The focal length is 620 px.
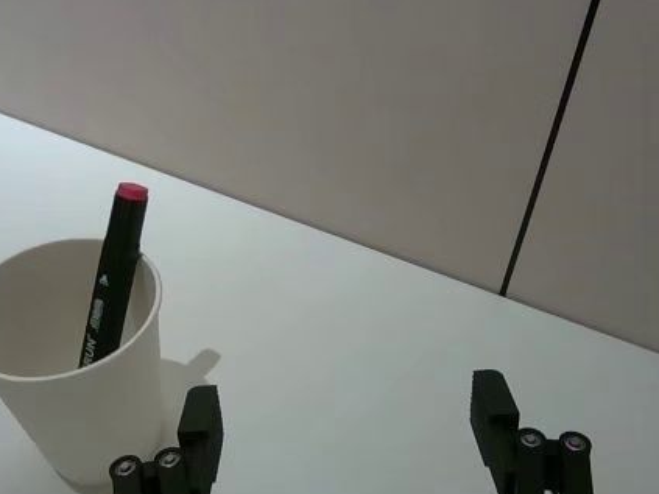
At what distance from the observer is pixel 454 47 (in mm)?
353

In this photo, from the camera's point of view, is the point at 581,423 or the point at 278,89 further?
the point at 278,89

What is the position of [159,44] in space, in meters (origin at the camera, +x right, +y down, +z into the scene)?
(-0.131, -0.156, 0.465)

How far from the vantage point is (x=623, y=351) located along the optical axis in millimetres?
420

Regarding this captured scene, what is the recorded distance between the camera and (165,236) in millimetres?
493

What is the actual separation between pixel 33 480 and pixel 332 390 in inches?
6.94

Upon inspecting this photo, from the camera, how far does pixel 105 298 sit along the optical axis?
28.7 centimetres

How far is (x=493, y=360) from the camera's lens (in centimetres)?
41.3

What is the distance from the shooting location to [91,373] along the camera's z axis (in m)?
0.26

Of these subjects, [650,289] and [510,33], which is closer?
[510,33]

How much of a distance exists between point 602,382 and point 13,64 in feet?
1.87

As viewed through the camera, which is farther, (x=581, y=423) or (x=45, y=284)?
(x=581, y=423)

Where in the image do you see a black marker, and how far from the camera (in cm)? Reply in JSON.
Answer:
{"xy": [114, 270], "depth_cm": 28.0}

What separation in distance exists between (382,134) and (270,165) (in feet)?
0.36

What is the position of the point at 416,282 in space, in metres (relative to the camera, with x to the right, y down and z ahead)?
(0.065, 0.026, 0.461)

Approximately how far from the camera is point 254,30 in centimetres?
41.3

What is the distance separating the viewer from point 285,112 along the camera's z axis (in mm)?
446

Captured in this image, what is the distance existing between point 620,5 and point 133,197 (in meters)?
0.25
